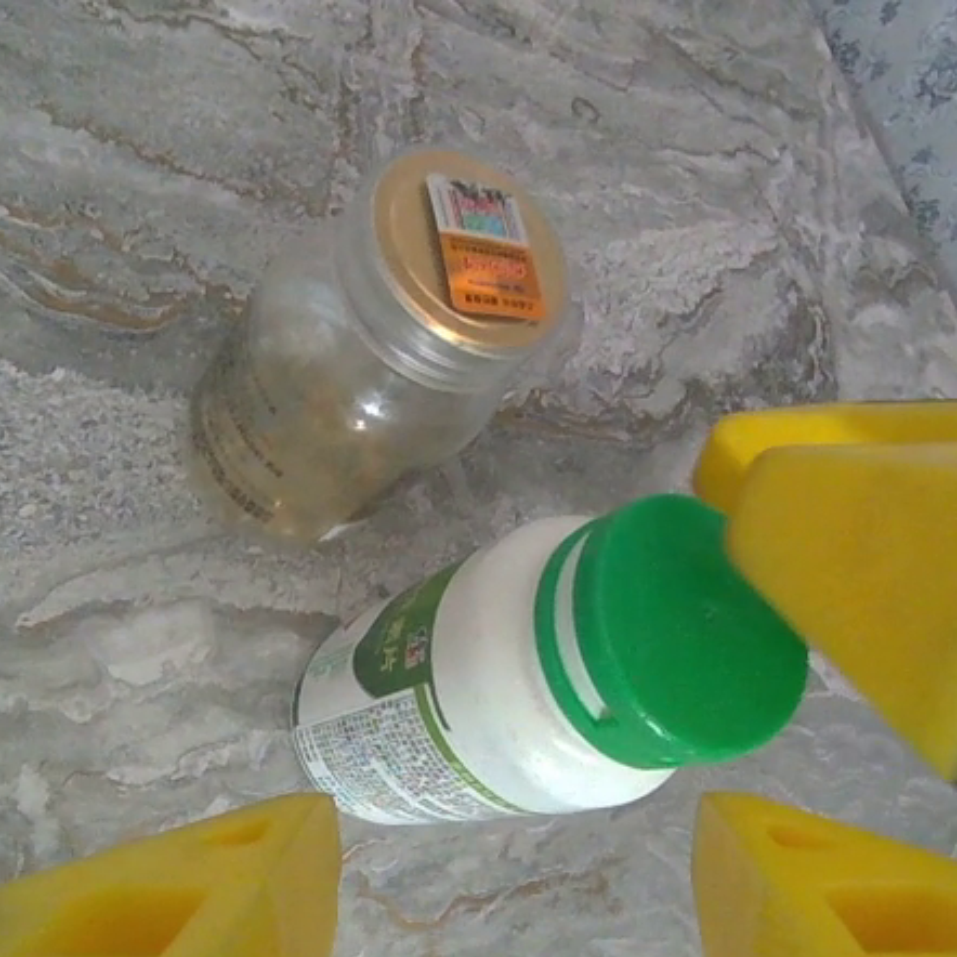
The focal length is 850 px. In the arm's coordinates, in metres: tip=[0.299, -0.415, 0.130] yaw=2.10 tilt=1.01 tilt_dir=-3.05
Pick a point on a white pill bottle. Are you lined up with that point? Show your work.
White pill bottle: at (451, 704)
Where the gripper would land if it went straight down: (221, 872)
Offset right in the image ≈ 0.011 m
Offset up in the image ≈ 0.023 m
Image right, in the arm's axes = (cos(yaw), sin(yaw)) = (cos(2.10), sin(2.10)) = (-0.505, 0.863)
Image up, in the arm's axes = (-sin(yaw), cos(yaw)) = (-0.863, -0.505)
Move = offset right × image right + offset up × image up = 0.011 × (-0.505, 0.863) + 0.023 × (-0.863, -0.505) = (-0.025, -0.002) m
Target = tip + move = (0.299, -0.415) + (-0.025, -0.002) = (0.274, -0.417) m
Distance to move = √((-0.025)² + (-0.002)²) = 0.025 m
Lined up (within 0.02 m)? 0.025 ≥ 0.02, so no
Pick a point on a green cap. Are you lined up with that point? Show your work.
Green cap: at (678, 628)
Where the gripper would land if it went straight down: (221, 872)
Offset right in the image ≈ 0.025 m
Offset up in the image ≈ 0.028 m
Image right, in the arm's axes = (cos(yaw), sin(yaw)) = (cos(2.10), sin(2.10)) = (-0.505, 0.863)
Image up, in the arm's axes = (-sin(yaw), cos(yaw)) = (-0.863, -0.505)
Move = offset right × image right + offset up × image up = 0.025 × (-0.505, 0.863) + 0.028 × (-0.863, -0.505) = (-0.037, 0.007) m
Target = tip + move = (0.299, -0.415) + (-0.037, 0.007) = (0.262, -0.408) m
Distance to move = √((-0.037)² + 0.007²) = 0.038 m
Lined up (within 0.02 m)? 0.038 ≥ 0.02, so no
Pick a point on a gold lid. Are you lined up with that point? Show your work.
Gold lid: at (462, 239)
Where the gripper would land if it went straight down: (221, 872)
Offset right in the image ≈ -0.004 m
Offset up in the image ≈ 0.092 m
Image right, in the arm's axes = (cos(yaw), sin(yaw)) = (cos(2.10), sin(2.10)) = (-0.505, 0.863)
Image up, in the arm's axes = (-sin(yaw), cos(yaw)) = (-0.863, -0.505)
Move = offset right × image right + offset up × image up = -0.004 × (-0.505, 0.863) + 0.092 × (-0.863, -0.505) = (-0.077, -0.050) m
Target = tip + move = (0.299, -0.415) + (-0.077, -0.050) = (0.222, -0.465) m
Distance to move = √((-0.077)² + (-0.050)²) = 0.092 m
Lined up (within 0.02 m)? 0.092 ≥ 0.02, so no
